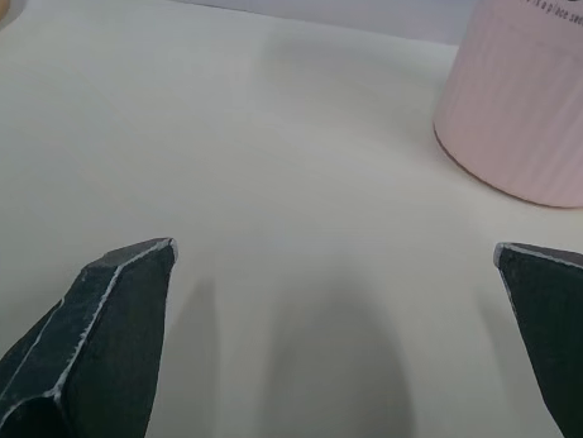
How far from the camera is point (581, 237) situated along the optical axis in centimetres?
16.9

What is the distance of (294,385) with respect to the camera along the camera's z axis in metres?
0.111

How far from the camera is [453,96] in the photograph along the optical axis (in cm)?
18.0

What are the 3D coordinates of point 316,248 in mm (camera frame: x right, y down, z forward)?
(7, 8, 142)

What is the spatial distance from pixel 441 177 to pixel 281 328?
0.304ft

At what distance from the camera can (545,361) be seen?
8.7cm

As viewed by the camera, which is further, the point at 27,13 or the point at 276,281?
the point at 27,13

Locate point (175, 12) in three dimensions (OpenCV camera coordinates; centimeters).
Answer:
(-5.7, -10.1, 24.1)

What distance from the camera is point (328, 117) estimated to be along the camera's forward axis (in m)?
0.195

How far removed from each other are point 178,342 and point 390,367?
4.9 cm

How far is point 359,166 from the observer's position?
176mm

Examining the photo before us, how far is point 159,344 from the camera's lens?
0.325 ft

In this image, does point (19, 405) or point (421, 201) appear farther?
point (421, 201)

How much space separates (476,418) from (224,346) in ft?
0.191

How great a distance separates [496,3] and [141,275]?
0.136m

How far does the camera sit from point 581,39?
141 mm

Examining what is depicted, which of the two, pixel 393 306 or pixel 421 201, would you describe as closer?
pixel 393 306

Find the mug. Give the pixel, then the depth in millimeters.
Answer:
[577,87], 149 millimeters
